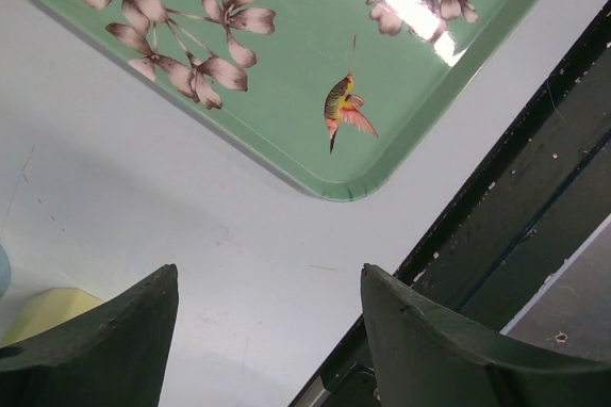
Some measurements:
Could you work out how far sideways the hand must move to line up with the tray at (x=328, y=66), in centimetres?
About 4.2 centimetres right.
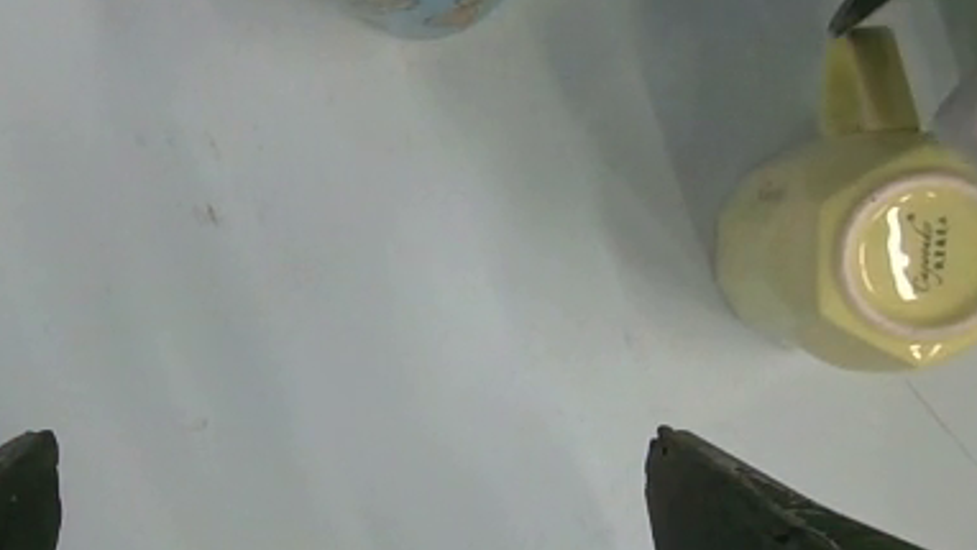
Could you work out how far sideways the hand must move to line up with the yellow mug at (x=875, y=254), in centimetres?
About 14.8 centimetres right.
